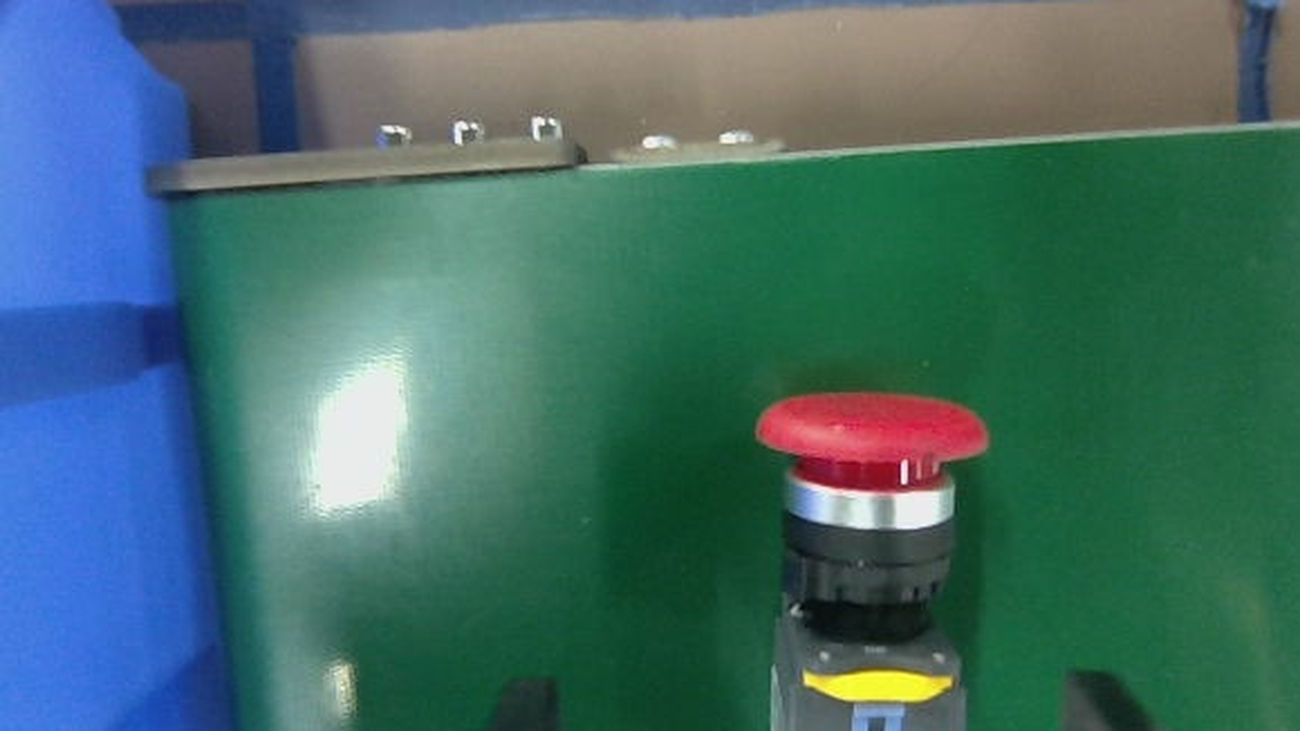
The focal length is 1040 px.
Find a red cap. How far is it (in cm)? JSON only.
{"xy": [855, 440], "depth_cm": 18.5}
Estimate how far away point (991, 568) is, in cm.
21.5
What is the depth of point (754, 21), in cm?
28.8
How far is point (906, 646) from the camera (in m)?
0.186
